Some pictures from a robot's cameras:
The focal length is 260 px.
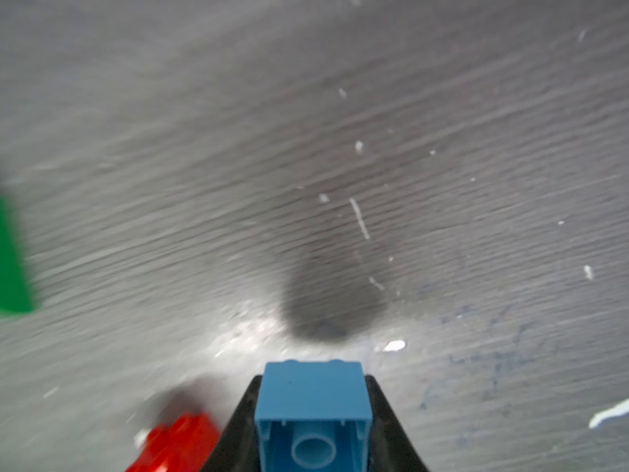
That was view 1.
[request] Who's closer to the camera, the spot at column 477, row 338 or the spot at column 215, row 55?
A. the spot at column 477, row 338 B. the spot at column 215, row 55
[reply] B.
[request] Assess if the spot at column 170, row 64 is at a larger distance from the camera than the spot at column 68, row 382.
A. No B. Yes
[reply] A.
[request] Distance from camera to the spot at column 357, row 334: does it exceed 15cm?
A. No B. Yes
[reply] A.
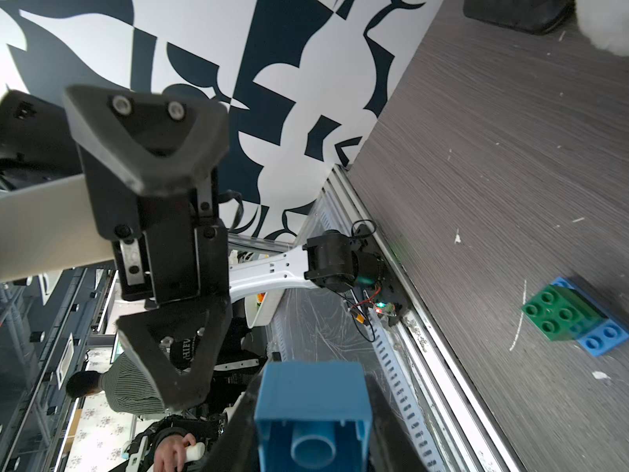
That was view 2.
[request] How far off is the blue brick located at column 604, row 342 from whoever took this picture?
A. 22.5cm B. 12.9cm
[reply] A.
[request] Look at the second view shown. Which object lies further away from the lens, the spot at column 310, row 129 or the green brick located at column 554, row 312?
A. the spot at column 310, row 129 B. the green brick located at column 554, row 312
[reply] A.
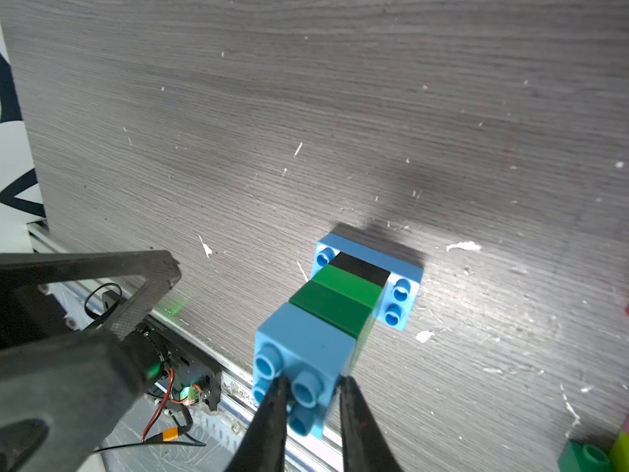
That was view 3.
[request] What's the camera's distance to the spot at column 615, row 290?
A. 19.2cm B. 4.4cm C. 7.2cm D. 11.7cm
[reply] D.
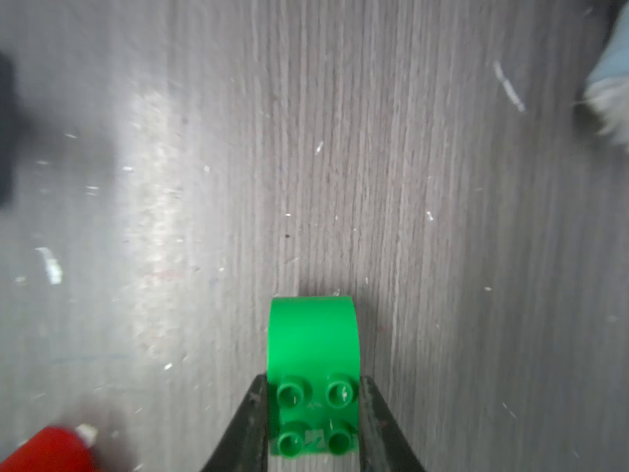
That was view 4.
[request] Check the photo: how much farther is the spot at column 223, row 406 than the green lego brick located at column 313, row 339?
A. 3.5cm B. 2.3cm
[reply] A.
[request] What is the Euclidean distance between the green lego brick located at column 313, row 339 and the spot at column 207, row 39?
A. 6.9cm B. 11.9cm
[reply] B.
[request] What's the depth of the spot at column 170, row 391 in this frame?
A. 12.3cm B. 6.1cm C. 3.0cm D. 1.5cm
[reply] A.
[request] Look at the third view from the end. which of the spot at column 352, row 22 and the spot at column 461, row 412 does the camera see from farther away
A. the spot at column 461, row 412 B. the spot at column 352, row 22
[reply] B.
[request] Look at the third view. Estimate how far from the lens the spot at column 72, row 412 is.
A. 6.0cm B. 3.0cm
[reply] A.
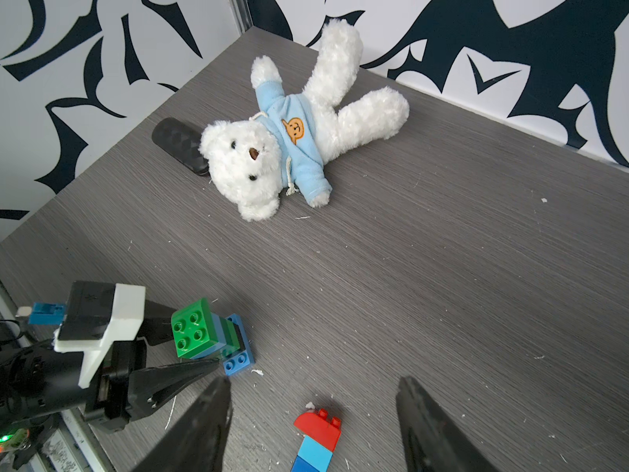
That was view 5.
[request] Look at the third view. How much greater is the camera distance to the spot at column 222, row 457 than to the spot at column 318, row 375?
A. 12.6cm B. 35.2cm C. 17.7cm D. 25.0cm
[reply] D.
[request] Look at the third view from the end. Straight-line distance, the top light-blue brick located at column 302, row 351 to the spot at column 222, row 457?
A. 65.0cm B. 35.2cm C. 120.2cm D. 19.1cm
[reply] B.
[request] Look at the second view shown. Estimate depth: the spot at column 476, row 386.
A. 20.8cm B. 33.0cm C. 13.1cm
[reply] B.
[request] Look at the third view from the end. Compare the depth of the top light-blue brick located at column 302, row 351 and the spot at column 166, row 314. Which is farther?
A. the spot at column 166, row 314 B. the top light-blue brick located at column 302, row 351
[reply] A.
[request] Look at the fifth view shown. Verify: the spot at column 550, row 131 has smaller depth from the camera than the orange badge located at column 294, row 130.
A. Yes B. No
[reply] B.
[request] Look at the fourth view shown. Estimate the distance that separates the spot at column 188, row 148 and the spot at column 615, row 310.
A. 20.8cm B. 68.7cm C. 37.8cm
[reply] A.
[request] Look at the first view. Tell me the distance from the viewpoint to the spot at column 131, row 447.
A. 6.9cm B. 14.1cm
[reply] B.
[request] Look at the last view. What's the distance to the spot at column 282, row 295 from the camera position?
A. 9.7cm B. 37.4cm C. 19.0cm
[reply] B.
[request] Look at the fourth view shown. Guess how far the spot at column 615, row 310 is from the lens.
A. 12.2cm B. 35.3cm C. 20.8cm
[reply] A.
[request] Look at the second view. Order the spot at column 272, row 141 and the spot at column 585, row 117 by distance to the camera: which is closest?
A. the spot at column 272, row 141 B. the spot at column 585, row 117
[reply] B.
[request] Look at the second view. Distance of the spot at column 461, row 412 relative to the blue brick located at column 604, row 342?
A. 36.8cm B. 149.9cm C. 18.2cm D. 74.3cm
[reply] C.
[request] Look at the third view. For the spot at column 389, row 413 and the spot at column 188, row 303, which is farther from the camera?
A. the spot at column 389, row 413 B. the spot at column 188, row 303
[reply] B.
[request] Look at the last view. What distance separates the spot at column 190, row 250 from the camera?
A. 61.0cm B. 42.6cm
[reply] B.
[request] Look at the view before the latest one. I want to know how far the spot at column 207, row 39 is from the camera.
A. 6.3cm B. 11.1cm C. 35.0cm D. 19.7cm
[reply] B.
